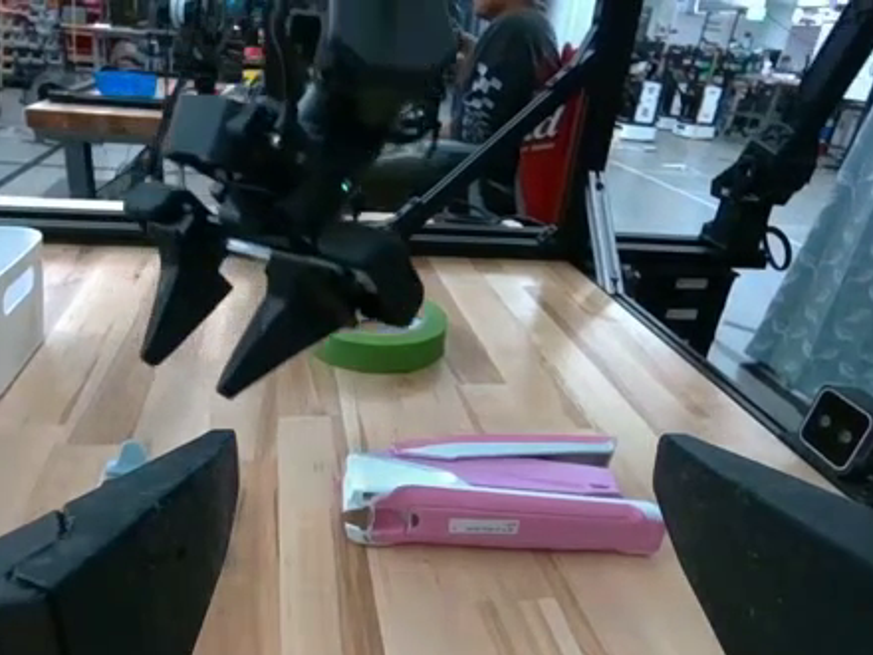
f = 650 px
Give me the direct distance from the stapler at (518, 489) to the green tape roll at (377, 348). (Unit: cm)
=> Around 19.4 cm, point to point.
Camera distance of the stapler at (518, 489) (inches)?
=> 13.4 in, roughly.
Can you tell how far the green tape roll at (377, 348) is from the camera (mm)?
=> Estimated at 500 mm.
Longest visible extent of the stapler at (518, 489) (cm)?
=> Maybe 15.3 cm.
